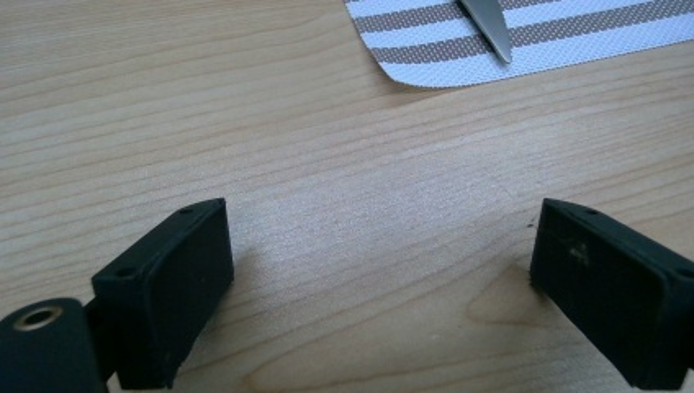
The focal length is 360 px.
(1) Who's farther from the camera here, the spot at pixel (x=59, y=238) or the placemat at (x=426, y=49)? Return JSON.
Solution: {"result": "placemat at (x=426, y=49)"}
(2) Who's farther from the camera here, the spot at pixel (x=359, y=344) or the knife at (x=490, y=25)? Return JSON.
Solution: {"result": "knife at (x=490, y=25)"}
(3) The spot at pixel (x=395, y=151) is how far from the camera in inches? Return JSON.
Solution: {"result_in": 5}
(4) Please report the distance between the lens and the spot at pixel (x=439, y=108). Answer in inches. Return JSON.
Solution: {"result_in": 5}
